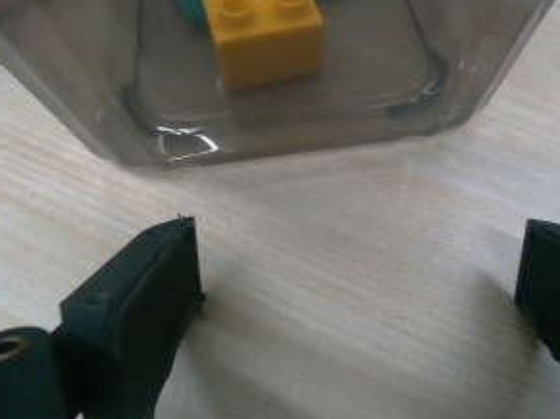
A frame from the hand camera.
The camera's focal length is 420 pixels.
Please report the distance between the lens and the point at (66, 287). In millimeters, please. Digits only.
110
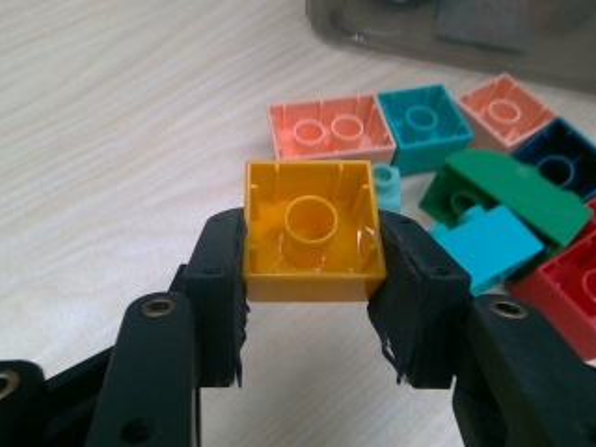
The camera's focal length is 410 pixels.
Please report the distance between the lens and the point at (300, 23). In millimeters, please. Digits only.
238
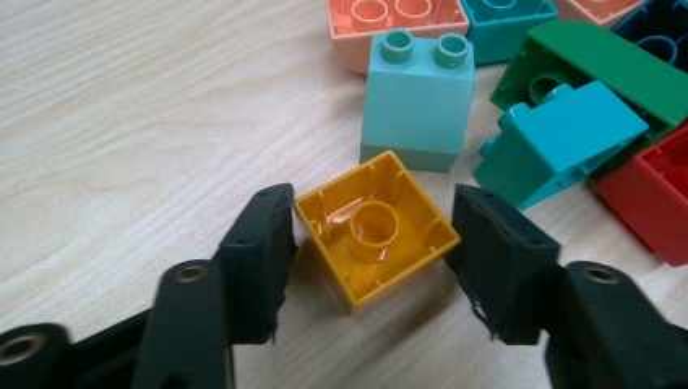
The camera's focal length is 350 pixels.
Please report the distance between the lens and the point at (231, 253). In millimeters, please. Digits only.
66
